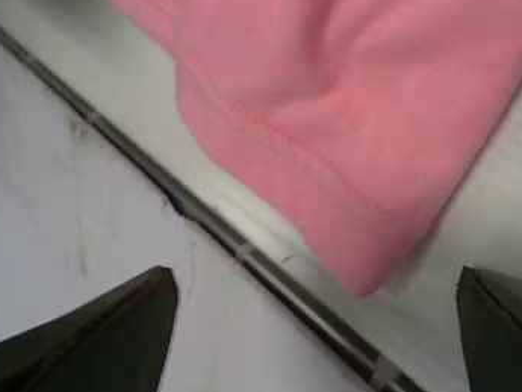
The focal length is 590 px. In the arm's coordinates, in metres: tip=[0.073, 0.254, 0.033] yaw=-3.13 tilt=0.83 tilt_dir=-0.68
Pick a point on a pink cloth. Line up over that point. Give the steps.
Pink cloth: pixel (353, 3)
Where the gripper would land: (343, 269)
Offset right in the picture ≈ 0.001 m
Offset up in the picture ≈ 0.066 m
Picture right, in the arm's axes = (cos(yaw), sin(yaw)) = (cos(-3.13), sin(-3.13)) = (-1.000, -0.012)
Picture up, in the arm's axes = (-sin(yaw), cos(yaw)) = (0.012, -1.000)
Move = offset right × picture right + offset up × picture up = 0.001 × (-1.000, -0.012) + 0.066 × (0.012, -1.000) = (0.000, -0.066) m
Target = tip + move = (0.073, 0.254) + (0.000, -0.066) = (0.073, 0.188) m
Length of the move = √(0.000² + (-0.066)²) = 0.066 m
Lined up before the move (within 0.02 m)? 0.066 ≥ 0.02, so no
